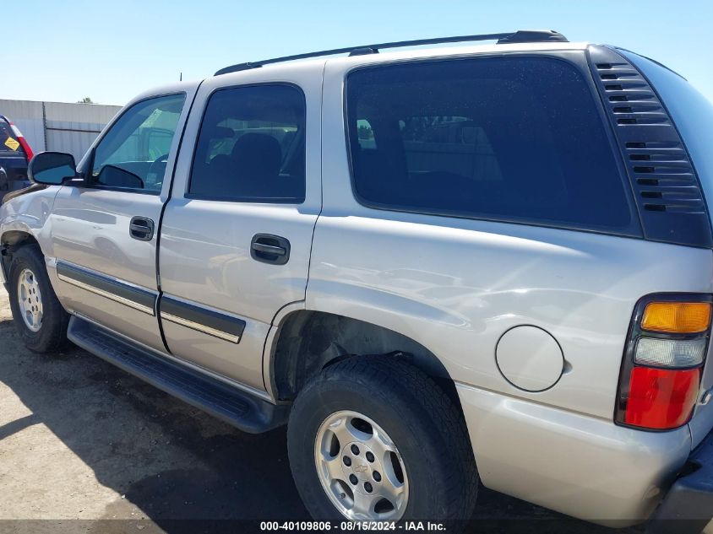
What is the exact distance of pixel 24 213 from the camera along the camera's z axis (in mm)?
4142

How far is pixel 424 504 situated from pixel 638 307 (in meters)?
1.00

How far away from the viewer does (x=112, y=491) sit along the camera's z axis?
2.82m

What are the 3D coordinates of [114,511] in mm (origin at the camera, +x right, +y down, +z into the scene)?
(-1156, 1170, 2667)

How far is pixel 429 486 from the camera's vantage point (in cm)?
196

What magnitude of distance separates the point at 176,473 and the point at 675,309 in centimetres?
253

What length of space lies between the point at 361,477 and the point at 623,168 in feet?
4.85

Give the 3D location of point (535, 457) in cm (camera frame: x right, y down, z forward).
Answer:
(58, 62, 180)

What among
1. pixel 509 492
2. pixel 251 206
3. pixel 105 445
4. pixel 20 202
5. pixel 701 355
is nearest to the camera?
pixel 701 355

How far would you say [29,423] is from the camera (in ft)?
11.3

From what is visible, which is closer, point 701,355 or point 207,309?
point 701,355

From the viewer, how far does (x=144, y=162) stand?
348 centimetres

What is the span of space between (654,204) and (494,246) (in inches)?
18.6

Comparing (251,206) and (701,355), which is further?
(251,206)

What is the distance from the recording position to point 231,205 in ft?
8.76

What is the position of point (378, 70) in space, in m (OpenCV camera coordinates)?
(0.09, -0.81, 2.31)

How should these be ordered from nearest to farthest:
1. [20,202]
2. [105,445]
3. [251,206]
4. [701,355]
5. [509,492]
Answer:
[701,355] < [509,492] < [251,206] < [105,445] < [20,202]

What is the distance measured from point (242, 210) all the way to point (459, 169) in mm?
1067

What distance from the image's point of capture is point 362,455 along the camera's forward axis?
2.19 meters

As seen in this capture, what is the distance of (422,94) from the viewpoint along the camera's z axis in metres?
2.17

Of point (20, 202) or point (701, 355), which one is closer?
point (701, 355)

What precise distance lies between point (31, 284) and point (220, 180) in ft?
8.15

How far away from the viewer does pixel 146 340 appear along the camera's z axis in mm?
3310
